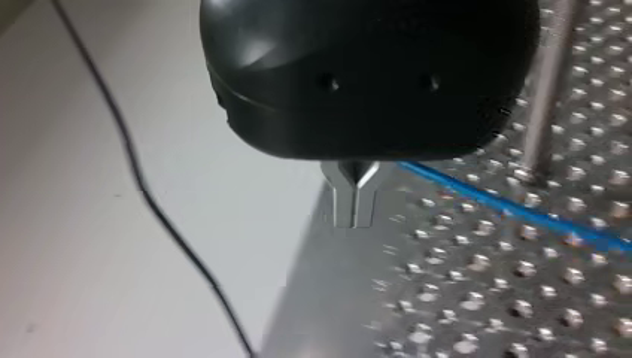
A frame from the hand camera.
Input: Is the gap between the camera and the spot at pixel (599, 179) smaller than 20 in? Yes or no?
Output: yes
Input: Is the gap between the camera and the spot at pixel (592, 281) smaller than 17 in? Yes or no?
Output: yes
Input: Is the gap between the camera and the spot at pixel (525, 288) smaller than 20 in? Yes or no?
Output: yes
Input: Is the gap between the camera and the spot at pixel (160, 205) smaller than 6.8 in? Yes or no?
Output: no
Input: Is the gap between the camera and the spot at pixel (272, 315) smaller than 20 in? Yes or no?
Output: yes
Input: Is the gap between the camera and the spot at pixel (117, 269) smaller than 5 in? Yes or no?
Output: no
